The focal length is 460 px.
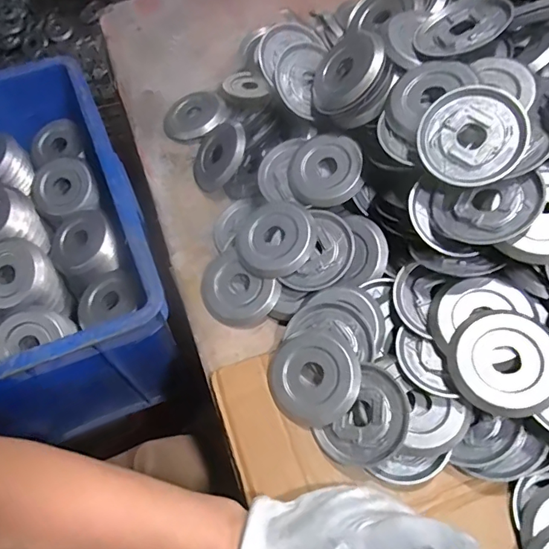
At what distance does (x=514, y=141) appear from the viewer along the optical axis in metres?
0.39

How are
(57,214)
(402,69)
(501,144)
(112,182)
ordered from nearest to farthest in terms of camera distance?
(501,144)
(402,69)
(112,182)
(57,214)

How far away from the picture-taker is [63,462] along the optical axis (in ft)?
1.07

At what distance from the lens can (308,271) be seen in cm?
46.5

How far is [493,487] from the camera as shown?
0.39m

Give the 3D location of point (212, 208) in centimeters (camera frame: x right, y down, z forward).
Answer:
(-7.3, -7.8, 55.2)

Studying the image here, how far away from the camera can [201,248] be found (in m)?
0.52

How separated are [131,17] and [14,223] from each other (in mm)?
402

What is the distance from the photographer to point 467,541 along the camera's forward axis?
29.1 centimetres

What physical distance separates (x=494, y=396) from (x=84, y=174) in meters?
0.52

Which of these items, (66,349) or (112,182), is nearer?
(66,349)

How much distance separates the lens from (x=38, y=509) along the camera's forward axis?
295 millimetres

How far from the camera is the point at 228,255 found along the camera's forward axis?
0.50m

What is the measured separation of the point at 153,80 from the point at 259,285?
38.7 centimetres

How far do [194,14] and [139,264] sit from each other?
50.3 centimetres

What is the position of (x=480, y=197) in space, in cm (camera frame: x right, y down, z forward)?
(18.0, -6.8, 40.8)

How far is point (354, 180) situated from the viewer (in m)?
0.48

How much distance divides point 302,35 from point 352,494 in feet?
1.57

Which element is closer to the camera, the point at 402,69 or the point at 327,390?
the point at 327,390

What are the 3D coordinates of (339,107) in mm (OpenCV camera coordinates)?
(67, -172, 480)

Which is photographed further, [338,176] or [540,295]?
[338,176]

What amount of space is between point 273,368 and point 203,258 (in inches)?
6.07

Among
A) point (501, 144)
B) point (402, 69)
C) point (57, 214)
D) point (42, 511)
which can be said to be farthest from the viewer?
point (57, 214)
